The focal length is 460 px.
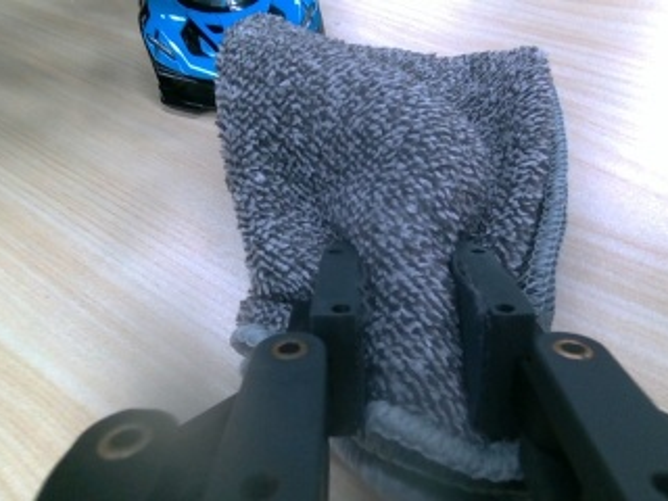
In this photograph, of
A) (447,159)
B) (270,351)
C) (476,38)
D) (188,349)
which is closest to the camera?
(270,351)

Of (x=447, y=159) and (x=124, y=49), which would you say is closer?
(x=447, y=159)

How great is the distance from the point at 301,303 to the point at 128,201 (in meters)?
0.087

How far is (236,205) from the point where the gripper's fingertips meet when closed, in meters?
0.044

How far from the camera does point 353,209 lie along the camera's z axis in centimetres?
9.9

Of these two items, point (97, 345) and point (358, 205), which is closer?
point (358, 205)

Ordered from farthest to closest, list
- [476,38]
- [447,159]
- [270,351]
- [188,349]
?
[476,38] > [188,349] > [447,159] > [270,351]

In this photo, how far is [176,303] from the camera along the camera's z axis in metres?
0.131

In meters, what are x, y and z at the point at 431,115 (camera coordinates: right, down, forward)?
(0.023, -0.031, 0.103)

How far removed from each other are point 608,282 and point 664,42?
0.416ft

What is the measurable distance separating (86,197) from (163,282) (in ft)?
0.152

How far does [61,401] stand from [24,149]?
0.099 m

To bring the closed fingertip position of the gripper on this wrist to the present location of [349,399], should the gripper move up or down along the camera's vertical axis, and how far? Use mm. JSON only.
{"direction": "down", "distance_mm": 18}

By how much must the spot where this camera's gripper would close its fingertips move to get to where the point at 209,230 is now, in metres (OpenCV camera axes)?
(-0.054, -0.013, 0.032)

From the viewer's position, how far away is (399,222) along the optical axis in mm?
93

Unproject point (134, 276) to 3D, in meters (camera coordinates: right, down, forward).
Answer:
(-0.058, 0.008, 0.137)

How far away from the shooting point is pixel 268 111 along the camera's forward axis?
0.111 meters

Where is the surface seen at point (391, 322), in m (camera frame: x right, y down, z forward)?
(0.011, 0.014, 0.086)

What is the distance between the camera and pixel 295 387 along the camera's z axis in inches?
2.40

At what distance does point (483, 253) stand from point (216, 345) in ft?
0.245

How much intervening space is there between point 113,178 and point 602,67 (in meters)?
0.189

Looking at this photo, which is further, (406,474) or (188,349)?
(188,349)

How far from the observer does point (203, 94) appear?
0.541ft

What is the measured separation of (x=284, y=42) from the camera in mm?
118

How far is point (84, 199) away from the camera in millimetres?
154

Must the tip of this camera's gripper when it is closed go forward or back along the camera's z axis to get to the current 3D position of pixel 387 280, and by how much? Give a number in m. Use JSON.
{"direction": "back", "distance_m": 0.022}

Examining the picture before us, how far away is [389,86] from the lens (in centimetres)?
10.9
